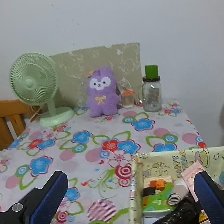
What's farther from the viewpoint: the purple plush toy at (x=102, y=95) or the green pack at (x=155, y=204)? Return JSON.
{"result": "purple plush toy"}
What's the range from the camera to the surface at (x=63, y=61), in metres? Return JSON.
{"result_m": 0.736}
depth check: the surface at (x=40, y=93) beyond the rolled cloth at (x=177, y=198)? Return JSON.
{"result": true}
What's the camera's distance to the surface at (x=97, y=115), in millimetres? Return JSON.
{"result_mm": 672}
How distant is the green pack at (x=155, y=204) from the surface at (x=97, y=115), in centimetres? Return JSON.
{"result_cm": 48.7}
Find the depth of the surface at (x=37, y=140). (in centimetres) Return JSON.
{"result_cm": 57.1}
